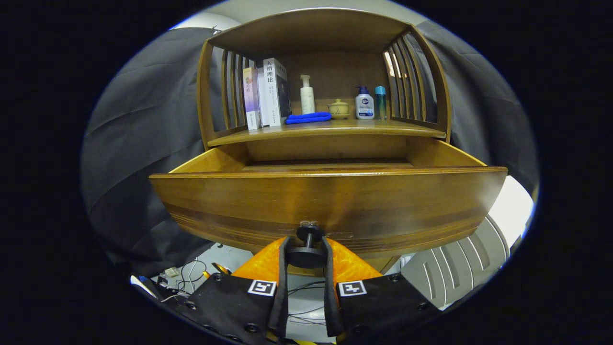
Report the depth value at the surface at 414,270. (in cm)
around 46 centimetres

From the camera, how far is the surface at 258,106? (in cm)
around 41 centimetres

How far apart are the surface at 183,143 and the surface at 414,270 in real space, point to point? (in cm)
around 137 centimetres

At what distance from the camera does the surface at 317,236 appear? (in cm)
around 14 centimetres

